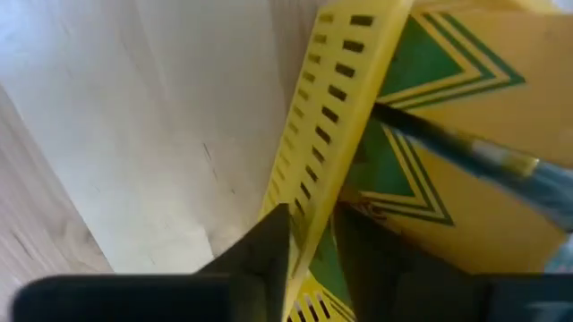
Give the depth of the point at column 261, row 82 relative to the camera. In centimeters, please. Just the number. 12.1
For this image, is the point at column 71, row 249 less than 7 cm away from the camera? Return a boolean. False
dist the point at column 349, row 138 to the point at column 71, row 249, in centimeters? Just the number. 12.1
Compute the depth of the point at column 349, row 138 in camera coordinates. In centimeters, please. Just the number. 8.0
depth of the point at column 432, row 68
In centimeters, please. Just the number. 7.1
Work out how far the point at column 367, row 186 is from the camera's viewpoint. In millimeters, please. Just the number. 90
